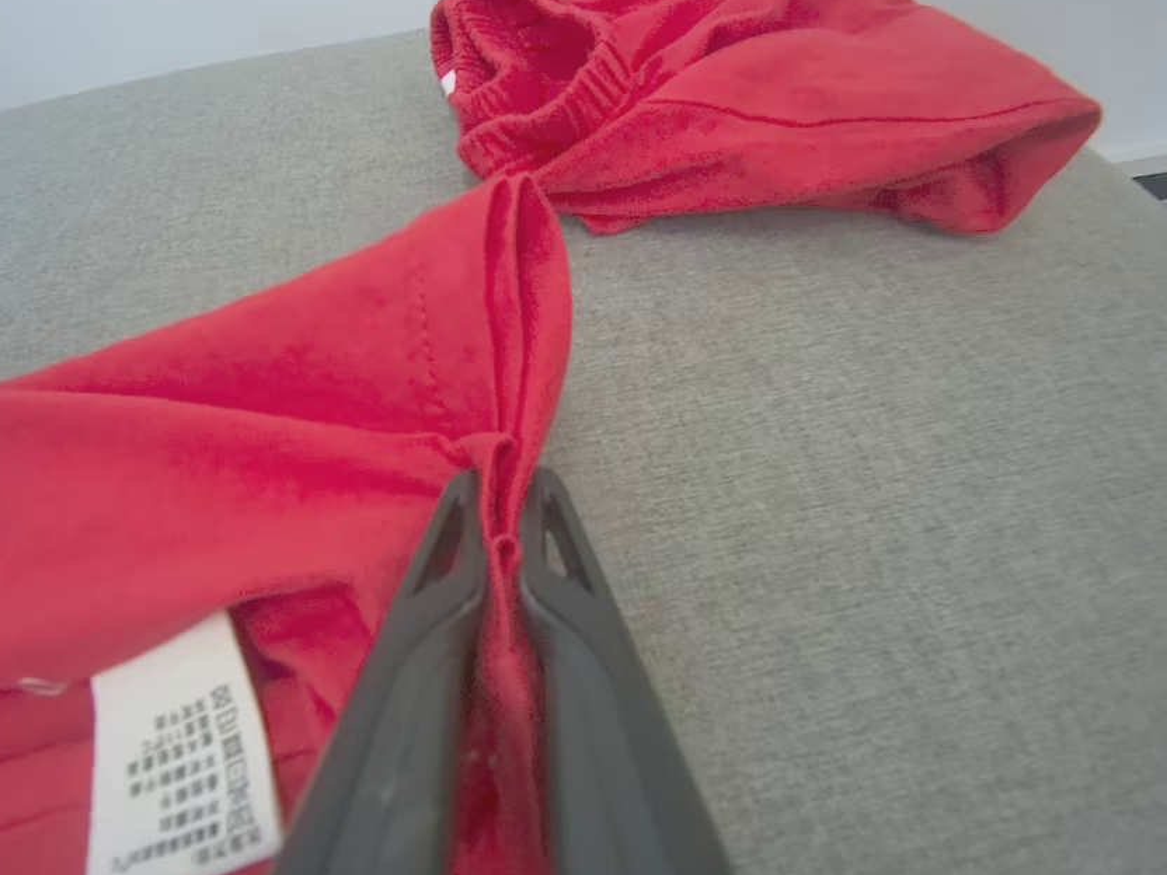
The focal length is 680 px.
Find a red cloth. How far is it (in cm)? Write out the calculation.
Location: (735, 77)
Opposite edges: (456, 84), (1062, 81)
Size in pixels = √((1062 - 456)² + (84 - 81)²) = 606 px
Actual size ≈ 17.2 cm
Depth = focal length × actual size / size in pixels = 680 × 17.2 / 606 = 19.3 cm
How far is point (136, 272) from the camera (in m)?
0.205
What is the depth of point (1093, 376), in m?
0.164
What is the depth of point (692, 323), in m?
0.179
